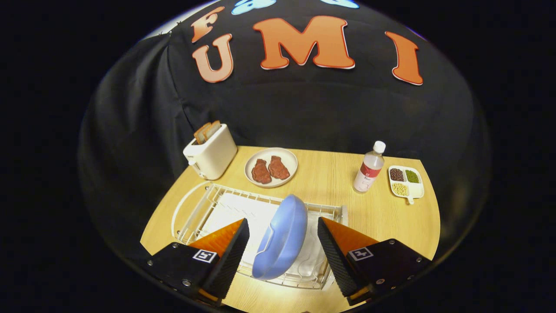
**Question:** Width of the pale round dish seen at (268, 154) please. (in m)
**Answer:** The physical width of the pale round dish seen at (268, 154) comes out to 0.19 m.

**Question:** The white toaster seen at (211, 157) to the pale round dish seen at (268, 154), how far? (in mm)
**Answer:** Between the white toaster seen at (211, 157) and the pale round dish seen at (268, 154), the distance is 226 mm.

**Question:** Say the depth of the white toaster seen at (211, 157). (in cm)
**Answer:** The estimated depth of the white toaster seen at (211, 157) from the camera is 46 cm.

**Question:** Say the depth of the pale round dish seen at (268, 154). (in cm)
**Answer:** The estimated depth of the pale round dish seen at (268, 154) from the camera is 58 cm.

